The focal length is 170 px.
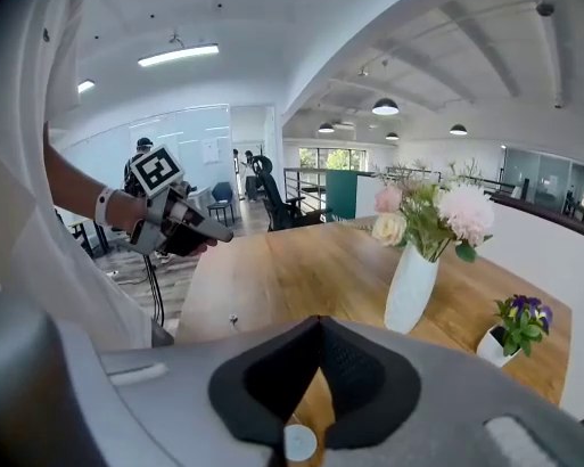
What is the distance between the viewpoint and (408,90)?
3.123 m

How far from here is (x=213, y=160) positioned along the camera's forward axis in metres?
3.278

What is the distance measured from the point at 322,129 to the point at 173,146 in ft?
13.230

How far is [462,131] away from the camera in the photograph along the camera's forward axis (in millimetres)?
2717

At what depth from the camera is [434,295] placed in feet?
1.101

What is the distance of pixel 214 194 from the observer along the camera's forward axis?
10.864 ft

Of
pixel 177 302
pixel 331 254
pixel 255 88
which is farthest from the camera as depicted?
pixel 255 88

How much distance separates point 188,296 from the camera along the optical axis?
0.432 metres

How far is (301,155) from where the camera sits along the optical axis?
525.2 centimetres

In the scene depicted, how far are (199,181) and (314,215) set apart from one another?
9.665 ft

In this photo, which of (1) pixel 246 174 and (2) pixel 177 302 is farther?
(1) pixel 246 174

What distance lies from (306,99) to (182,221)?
298.8 centimetres

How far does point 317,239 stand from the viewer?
0.695 m

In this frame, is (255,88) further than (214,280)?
Yes

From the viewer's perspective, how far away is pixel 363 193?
1136 millimetres

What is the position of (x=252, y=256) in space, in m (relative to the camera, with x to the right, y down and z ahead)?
(-0.141, 0.082, 0.608)

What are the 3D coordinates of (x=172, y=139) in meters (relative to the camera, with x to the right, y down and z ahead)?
(-2.421, -1.822, 2.906)

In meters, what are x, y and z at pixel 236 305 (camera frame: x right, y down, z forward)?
(-0.138, 0.174, 0.399)

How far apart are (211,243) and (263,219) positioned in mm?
3253

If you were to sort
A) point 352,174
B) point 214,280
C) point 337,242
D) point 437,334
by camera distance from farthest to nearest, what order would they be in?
point 352,174, point 337,242, point 214,280, point 437,334

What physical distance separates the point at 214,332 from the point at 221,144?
372.9 centimetres

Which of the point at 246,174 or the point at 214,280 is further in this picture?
the point at 246,174

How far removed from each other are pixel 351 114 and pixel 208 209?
5158 mm
